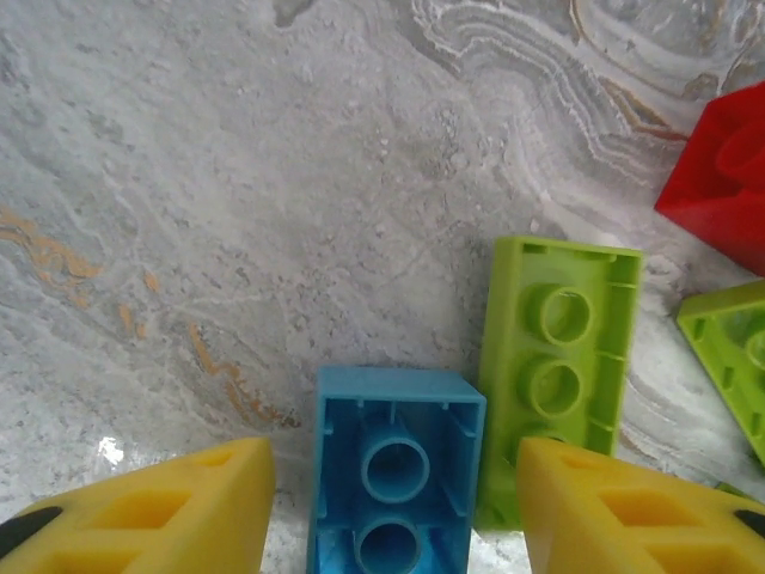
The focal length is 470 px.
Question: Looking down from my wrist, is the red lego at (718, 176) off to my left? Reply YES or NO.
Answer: NO

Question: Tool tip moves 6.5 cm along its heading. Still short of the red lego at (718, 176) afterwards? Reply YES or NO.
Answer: NO

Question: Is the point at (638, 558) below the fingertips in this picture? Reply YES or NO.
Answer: YES

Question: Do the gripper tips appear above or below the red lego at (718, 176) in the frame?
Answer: below

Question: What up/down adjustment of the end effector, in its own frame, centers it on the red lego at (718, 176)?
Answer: up 4.9 cm

